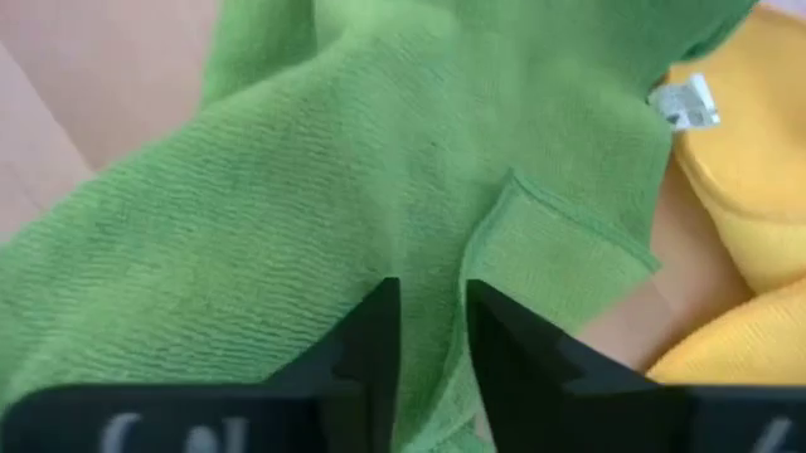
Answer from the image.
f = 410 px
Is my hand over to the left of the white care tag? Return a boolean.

true

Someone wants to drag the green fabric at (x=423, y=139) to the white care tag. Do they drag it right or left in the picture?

right

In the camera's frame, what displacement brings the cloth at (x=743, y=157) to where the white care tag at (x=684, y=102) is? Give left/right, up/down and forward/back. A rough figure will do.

1 in to the left; 1 in up; 0 in back

